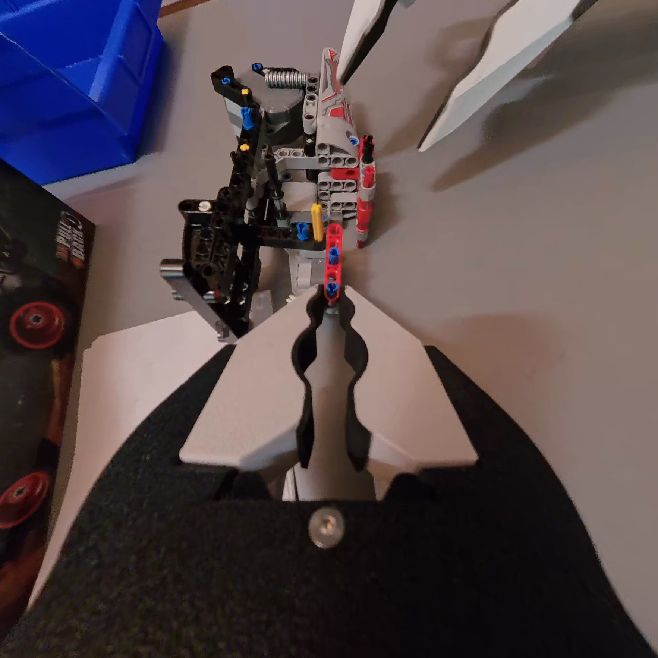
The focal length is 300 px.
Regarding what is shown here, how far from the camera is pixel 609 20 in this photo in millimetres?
204

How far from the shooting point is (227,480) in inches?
2.44

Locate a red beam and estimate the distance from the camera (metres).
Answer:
(333, 257), 0.134 metres

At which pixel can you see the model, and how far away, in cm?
(244, 233), 13.9 cm

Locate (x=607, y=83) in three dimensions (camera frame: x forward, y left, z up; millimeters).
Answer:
(188, -179, 158)

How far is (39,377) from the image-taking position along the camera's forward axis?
0.587 feet

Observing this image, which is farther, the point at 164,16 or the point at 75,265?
the point at 164,16

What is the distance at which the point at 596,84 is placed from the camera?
7.47 inches

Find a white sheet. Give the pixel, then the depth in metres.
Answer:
[134, 354], 0.194 metres

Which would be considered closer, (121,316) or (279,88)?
(279,88)

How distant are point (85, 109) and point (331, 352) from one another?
25.0 centimetres

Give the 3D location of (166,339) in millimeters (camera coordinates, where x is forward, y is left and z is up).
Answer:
(193, 104, -6)

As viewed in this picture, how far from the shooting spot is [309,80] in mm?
175

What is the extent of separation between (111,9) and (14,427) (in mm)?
408

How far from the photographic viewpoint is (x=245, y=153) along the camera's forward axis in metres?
0.146

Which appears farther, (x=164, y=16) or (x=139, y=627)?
(x=164, y=16)

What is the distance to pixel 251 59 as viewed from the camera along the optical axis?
0.912 ft

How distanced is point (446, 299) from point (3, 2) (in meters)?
0.517

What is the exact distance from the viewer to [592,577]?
0.160 feet

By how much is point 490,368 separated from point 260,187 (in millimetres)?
150

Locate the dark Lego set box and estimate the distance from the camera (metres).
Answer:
(18, 311), 0.175 metres
